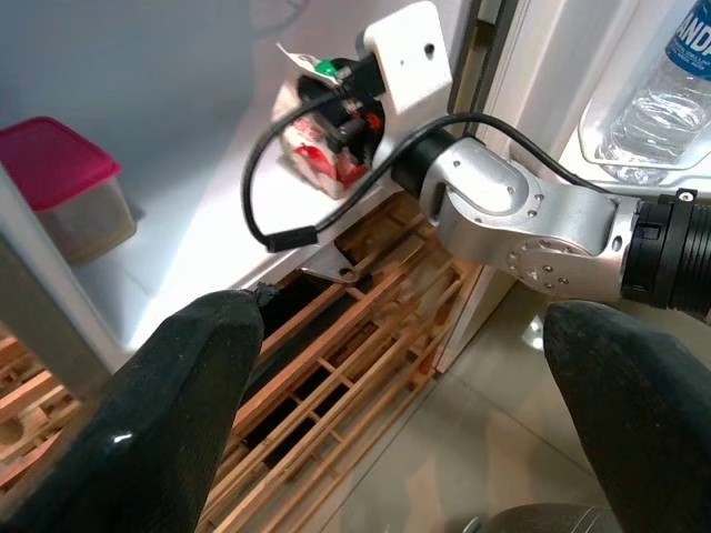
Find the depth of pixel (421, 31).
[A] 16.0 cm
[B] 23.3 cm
B
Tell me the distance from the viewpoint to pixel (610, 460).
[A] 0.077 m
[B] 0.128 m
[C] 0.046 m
A
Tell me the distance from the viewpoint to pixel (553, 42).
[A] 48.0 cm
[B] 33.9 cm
B
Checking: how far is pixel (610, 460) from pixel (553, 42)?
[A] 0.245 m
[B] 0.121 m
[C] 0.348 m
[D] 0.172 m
C
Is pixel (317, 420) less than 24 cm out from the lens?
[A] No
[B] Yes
A
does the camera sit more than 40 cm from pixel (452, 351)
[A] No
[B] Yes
B
